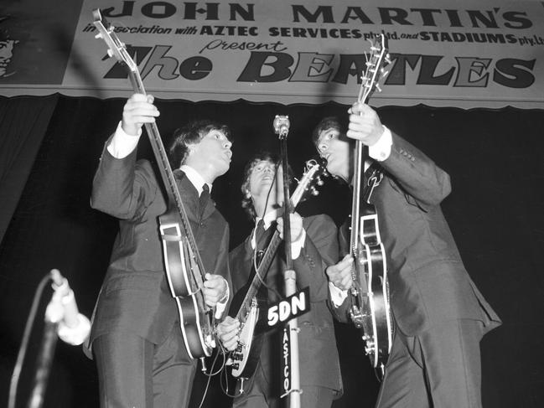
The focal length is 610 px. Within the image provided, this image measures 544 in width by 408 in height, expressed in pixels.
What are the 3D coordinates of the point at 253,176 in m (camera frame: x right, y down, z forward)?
(-0.10, -0.15, 3.22)

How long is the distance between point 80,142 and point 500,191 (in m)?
3.17

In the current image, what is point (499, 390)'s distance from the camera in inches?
144

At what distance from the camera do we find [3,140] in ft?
15.4

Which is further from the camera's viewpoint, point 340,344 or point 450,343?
point 340,344

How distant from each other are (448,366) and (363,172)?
30.5 inches

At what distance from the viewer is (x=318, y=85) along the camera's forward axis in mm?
4859

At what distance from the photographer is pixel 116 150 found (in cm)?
210

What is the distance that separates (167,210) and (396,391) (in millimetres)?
1069

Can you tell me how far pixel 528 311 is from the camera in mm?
3928

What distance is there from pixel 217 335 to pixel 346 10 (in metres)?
3.65

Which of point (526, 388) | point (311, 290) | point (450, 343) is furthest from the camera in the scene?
point (526, 388)

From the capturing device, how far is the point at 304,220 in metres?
2.95

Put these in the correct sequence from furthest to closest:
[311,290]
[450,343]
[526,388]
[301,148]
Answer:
[301,148], [526,388], [311,290], [450,343]

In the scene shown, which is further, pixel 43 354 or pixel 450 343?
pixel 450 343

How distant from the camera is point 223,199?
424 cm

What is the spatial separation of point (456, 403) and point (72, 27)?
443 cm

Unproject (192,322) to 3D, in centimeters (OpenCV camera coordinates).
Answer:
(-30, 44, 227)

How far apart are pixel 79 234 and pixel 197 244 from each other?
6.59 feet

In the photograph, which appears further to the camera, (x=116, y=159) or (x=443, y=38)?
(x=443, y=38)

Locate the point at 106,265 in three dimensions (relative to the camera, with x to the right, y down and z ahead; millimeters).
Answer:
(-1121, 419, 4113)

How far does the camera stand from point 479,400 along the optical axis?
1.92 metres

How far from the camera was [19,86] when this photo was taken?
4.85m
